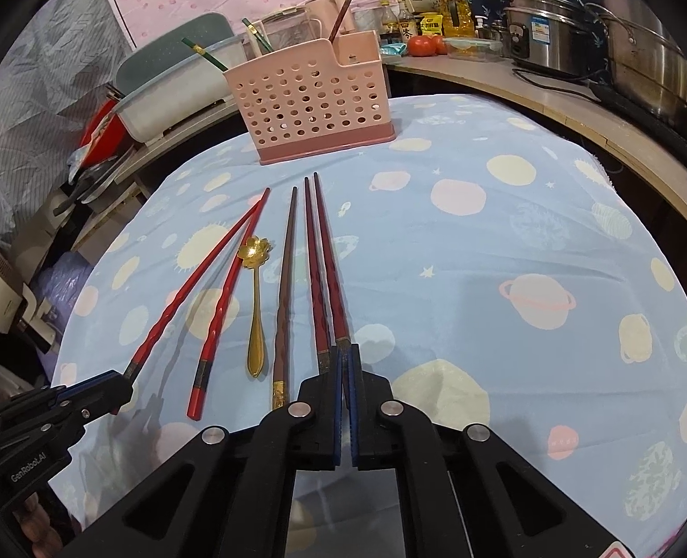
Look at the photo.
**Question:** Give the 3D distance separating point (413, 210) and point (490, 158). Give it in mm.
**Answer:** Approximately 122 mm

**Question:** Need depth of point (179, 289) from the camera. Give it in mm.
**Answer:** Approximately 217 mm

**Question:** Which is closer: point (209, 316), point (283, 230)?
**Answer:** Point (209, 316)

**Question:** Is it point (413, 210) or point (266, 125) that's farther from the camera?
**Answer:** Point (266, 125)

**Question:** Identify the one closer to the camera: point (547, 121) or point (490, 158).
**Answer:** Point (490, 158)

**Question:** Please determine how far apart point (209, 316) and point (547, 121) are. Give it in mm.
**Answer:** Approximately 504 mm

